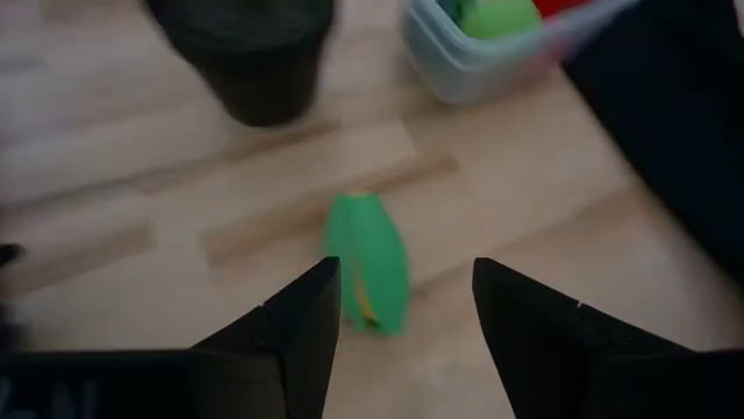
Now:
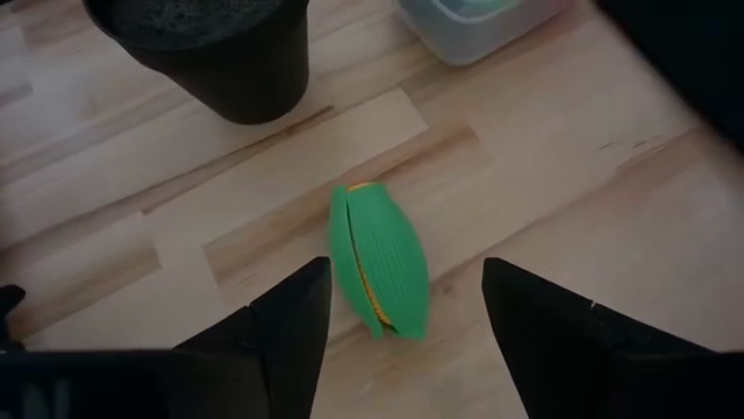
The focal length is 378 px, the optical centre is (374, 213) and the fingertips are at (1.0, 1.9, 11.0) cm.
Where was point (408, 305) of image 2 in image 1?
[392, 306]
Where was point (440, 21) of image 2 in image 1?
[442, 66]
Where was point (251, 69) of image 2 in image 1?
[274, 77]
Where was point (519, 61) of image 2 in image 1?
[502, 110]
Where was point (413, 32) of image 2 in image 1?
[415, 70]
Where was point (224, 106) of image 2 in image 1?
[238, 106]
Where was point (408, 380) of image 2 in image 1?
[384, 373]
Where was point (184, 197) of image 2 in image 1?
[186, 184]
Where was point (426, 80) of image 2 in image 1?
[420, 115]
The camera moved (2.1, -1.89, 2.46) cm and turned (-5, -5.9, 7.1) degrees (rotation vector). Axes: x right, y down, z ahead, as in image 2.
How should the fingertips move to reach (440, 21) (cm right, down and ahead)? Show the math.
Match in image 1: (442, 66)
Lens distortion: small
Corrected for the turn = (442, 66) rotated by (5, 5.9, -7.1) degrees = (464, 12)
Shift in x = 464 - 440 = 24 px
Pixels from centre = 464 - 374 = 90 px
Depth = (focal length × move right - pixels from centre × move ahead) / shift = (378 × 2.1 - 90 × 2.46) / 24 = (793.8 - 221.4) / 24 = 572.4 / 24 = 23.8 cm
Right of the camera = (x - centre x) × depth / focal length = (440 - 374) × 23.8 / 378 = 4.2 cm
Down from the camera = (y - centre y) × depth / focal length = (21 - 213) × 23.8 / 378 = -12.1 cm
Offset = (right, down, depth) - fingertips = (4.2, -12.1, 23.8) - (1.0, 1.9, 11.0) = (3.2, -14.0, 12.8) cm
If I closed now, would that point be between the fingertips? no
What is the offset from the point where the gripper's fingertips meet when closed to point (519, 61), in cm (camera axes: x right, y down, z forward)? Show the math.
Match in image 1: (502, 110)
Lens distortion: small, but the shift is too small to rely on once the turn is undone
Estimated depth ≈ 28.5 cm
Right of the camera ≈ 11.0 cm
Down from the camera ≈ -11.6 cm
Offset = (right, down, depth) - fingertips = (11.0, -11.6, 28.5) - (1.0, 1.9, 11.0) = (10.0, -13.5, 17.5) cm
If I closed now, would that point be between the fingertips? no
